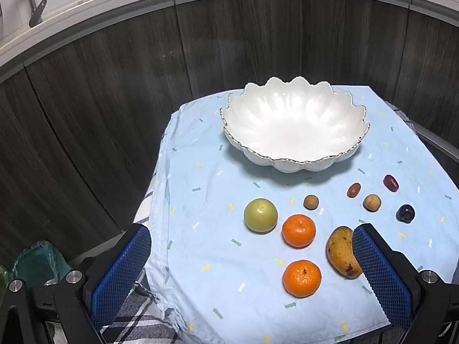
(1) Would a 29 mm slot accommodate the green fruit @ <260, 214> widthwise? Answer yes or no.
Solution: no
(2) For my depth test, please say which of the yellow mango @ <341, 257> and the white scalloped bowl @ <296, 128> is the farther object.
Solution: white scalloped bowl
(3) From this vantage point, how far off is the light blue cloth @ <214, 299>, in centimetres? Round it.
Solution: 27
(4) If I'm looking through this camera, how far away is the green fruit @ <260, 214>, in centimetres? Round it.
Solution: 32
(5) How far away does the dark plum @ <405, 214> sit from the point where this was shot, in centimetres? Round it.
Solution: 32
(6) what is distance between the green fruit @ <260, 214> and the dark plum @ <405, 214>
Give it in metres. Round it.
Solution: 0.22
